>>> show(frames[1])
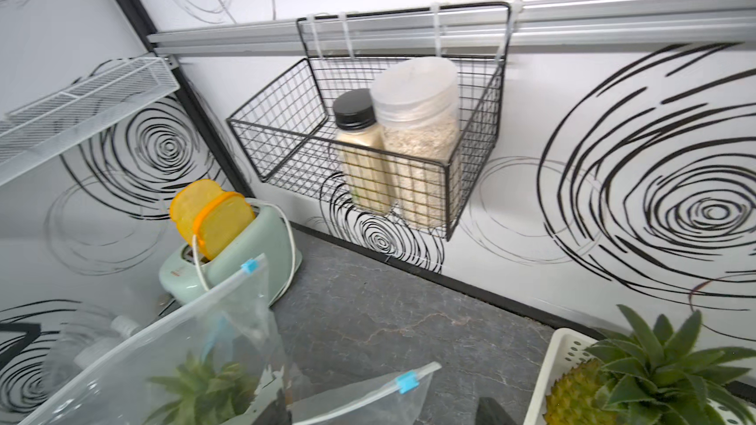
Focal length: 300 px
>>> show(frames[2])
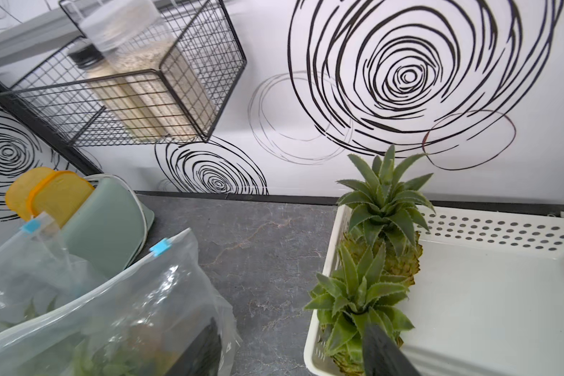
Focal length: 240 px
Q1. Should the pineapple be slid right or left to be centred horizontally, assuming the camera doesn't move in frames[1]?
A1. left

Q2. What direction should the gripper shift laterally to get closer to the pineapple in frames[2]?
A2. right

